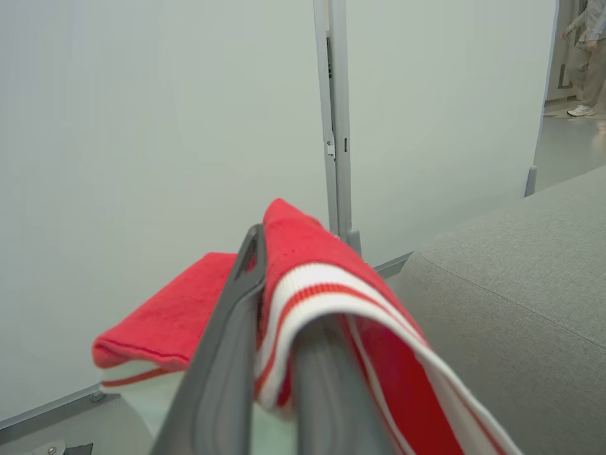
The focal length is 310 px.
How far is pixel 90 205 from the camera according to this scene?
534 millimetres

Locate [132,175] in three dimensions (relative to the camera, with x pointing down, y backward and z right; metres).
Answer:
(-0.100, -0.560, -0.330)

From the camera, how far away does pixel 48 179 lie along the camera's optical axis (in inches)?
19.10

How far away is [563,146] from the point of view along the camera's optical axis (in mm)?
2346

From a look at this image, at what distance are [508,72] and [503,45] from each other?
9.3 centimetres

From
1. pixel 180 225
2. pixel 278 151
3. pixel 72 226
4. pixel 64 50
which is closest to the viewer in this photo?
pixel 64 50

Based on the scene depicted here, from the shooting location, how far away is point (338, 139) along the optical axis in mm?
793

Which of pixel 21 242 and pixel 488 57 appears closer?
pixel 21 242

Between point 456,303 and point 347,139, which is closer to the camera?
point 456,303

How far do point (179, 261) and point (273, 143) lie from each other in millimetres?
340

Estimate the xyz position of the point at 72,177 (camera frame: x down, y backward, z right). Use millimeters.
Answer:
(-91, -504, -415)

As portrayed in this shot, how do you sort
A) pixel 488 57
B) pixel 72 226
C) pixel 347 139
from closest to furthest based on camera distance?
1. pixel 72 226
2. pixel 347 139
3. pixel 488 57

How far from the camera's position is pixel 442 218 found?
1105mm

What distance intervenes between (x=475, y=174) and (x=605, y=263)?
72.8cm

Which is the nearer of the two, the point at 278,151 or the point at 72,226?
the point at 72,226

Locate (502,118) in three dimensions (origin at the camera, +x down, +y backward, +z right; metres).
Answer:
(-0.372, -1.110, 0.675)

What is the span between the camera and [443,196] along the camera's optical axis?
3.515 ft

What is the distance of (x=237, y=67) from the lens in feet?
1.985

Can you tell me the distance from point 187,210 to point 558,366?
633 mm

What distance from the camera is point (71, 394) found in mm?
619

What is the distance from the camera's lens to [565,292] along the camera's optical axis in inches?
16.94

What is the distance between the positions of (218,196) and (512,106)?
3.517 feet

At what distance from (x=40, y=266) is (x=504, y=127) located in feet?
4.604
